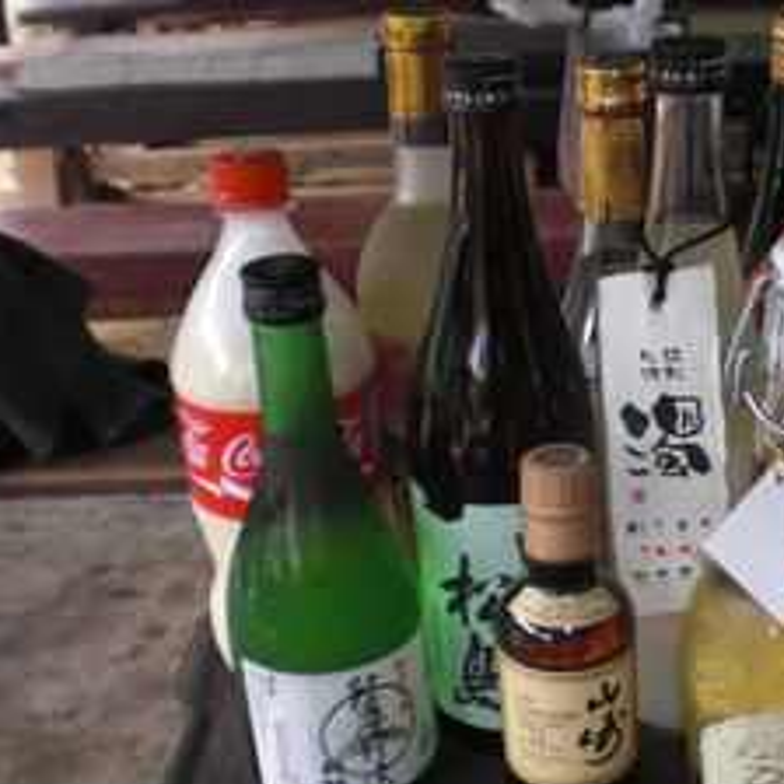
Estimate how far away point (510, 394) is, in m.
0.534
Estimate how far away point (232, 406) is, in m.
0.576
